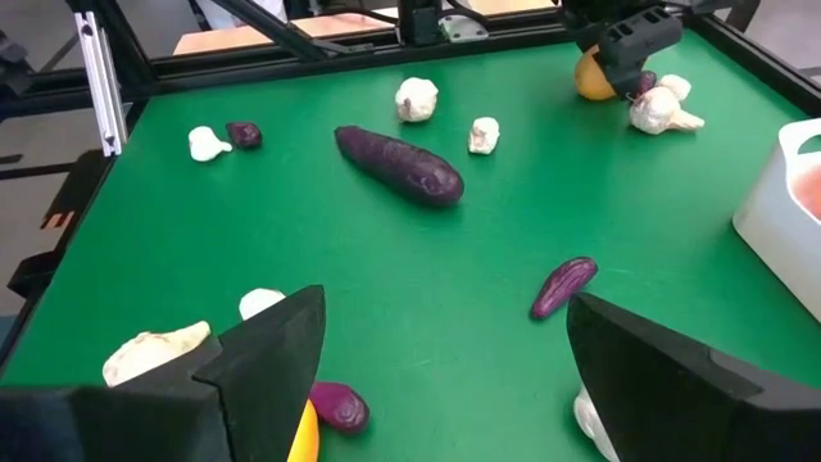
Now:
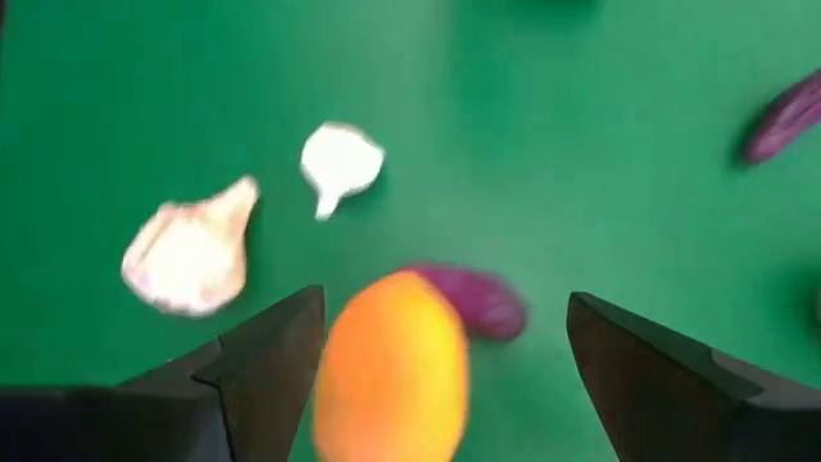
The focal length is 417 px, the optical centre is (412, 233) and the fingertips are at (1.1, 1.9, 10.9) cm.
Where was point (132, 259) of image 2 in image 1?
[113, 360]
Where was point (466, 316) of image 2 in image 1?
[321, 411]
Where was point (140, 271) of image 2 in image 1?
[114, 368]
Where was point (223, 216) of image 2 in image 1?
[181, 340]
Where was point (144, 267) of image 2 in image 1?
[118, 365]
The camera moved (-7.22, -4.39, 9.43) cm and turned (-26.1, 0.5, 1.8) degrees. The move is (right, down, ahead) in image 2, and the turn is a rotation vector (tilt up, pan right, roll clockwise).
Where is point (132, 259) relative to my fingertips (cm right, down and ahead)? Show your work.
Same point in image 1: (113, 360)
Lens distortion: small
Without the rotation = (113, 360) rotated by (26.1, -0.5, -1.8) degrees = (119, 175)
Disparity in y = 175 - 259 = -84 px
Pixels from centre = 175 - 233 = -58 px
Depth = (focal length * move down - pixels from centre * move ahead) / disparity = (417 * (-4.39) - (-58) * 9.43) / (-84) = (-1830.63 - (-546.94)) / (-84) = -1283.69 / (-84) = 15.3 cm
Right of the camera = (x - centre x) * depth / focal length = (132 - 412) * 15.3 / 417 = -10.3 cm
Down from the camera = (y - centre y) * depth / focal length = (259 - 233) * 15.3 / 417 = 1.0 cm
Offset = (right, down, depth) - fingertips = (-10.3, 1.0, 15.3) - (1.1, 1.9, 10.9) = (-11.4, -0.9, 4.4) cm
Between the fingers? no
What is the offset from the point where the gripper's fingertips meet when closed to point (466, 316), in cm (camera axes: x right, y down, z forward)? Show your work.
Same point in image 1: (321, 411)
Lens distortion: small
Without the rotation = (321, 411) rotated by (26.1, -0.5, -1.8) degrees = (327, 214)
Disparity in x = 327 - 466 = -139 px
Pixels from centre = 327 - 412 = -85 px
Depth = (focal length * move right - pixels from centre * move ahead) / disparity = (417 * (-7.22) - (-85) * 9.43) / (-139) = (-3010.74 - (-801.55)) / (-139) = -2209.19 / (-139) = 15.9 cm
Right of the camera = (x - centre x) * depth / focal length = (466 - 412) * 15.9 / 417 = 2.1 cm
Down from the camera = (y - centre y) * depth / focal length = (316 - 233) * 15.9 / 417 = 3.2 cm
Offset = (right, down, depth) - fingertips = (2.1, 3.2, 15.9) - (1.1, 1.9, 10.9) = (1.0, 1.3, 5.0) cm
Between the fingers? no
